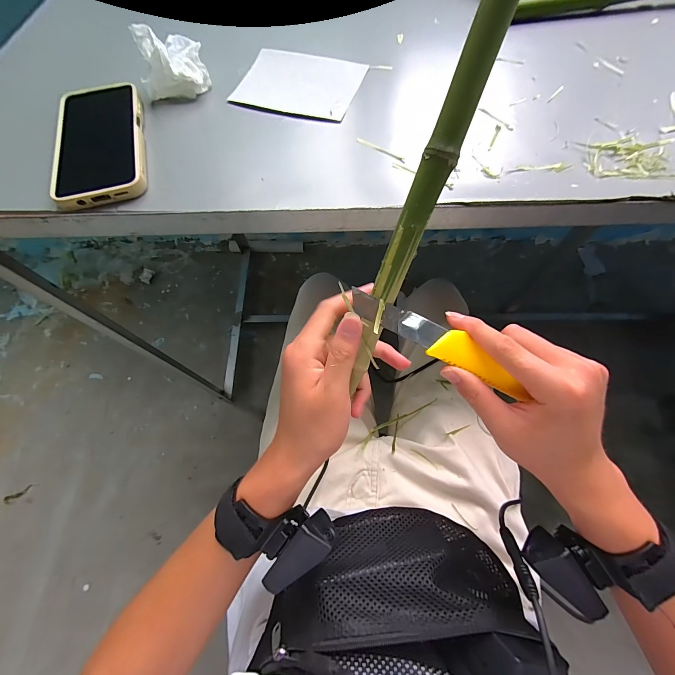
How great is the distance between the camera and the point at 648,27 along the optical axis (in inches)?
15.97

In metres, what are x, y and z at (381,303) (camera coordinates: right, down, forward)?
(0.032, -0.024, 0.232)

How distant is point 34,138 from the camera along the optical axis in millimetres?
421

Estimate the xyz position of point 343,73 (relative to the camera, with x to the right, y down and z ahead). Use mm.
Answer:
(8, -311, 376)

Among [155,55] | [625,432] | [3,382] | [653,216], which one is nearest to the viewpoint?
[653,216]

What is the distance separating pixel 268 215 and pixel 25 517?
1.24m

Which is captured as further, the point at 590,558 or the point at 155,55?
the point at 155,55

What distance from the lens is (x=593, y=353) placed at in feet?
3.49

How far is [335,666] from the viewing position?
0.23 m

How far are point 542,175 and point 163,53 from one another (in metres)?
0.40

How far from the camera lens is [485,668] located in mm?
237

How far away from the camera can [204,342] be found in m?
1.13

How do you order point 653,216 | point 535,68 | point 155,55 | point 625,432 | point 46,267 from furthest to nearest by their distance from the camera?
point 46,267
point 625,432
point 535,68
point 155,55
point 653,216

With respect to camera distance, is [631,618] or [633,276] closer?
[631,618]

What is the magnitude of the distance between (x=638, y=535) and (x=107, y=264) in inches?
60.51

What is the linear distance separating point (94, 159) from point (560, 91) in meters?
0.49

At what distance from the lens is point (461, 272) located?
4.002ft

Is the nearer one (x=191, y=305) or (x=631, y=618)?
(x=631, y=618)

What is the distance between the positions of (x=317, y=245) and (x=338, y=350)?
1084 mm

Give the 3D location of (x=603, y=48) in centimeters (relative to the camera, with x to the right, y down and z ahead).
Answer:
(32.5, -35.2, 38.8)

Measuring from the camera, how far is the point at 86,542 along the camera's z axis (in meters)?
0.90

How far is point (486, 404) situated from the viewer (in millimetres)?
236

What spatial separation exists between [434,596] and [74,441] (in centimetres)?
117.2
